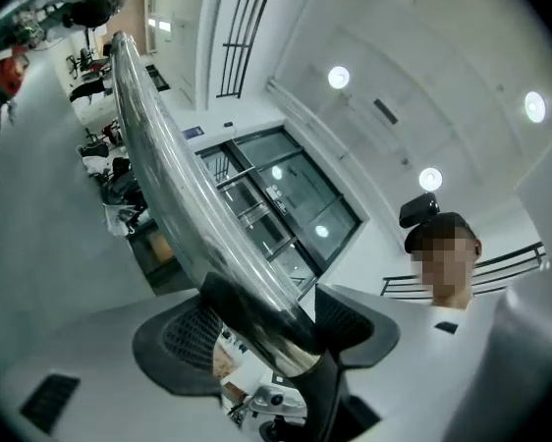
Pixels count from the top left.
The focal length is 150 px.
Using depth, how far is pixel <392, 229> from pixel <248, 190>? A rough figure will do.
Answer: around 3.9 metres
Length of the straight line joining pixel <379, 193> and pixel <238, 77>? A rough figure will do.
Answer: around 4.6 metres
How far off is pixel <350, 199> from whoever took this picture? A rough figure will do.
Answer: around 3.8 metres
Is the camera more than 6.9 metres away from pixel <248, 190>? Answer yes or no.
Answer: no
What's the distance from my viewpoint to pixel <379, 193>? A rough figure will do.
Answer: around 3.4 metres
